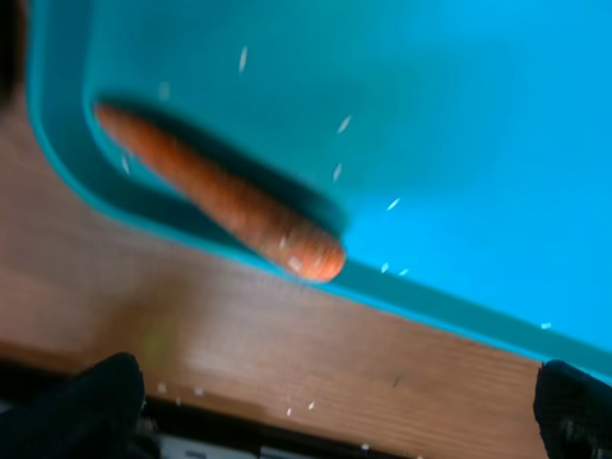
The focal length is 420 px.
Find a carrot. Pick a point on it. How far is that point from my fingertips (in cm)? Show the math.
Where the fingertips would meet: pixel (336, 377), depth ≈ 9.5 cm
Carrot: pixel (278, 233), depth ≈ 18.9 cm
Forward = object depth − fingertip depth = 18.9 − 9.5 = 9.4 cm
Right of the fingertips ≈ -2.7 cm
Down from the fingertips ≈ -3.2 cm
Distance = √(forward² + right² + down²) = √(9.4² + (-2.7)² + (-3.2)²) = 10.3 cm
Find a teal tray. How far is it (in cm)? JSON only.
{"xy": [531, 204], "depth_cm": 21.4}
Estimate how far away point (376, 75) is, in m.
0.174
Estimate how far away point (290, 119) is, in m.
0.183
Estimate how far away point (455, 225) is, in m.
0.220
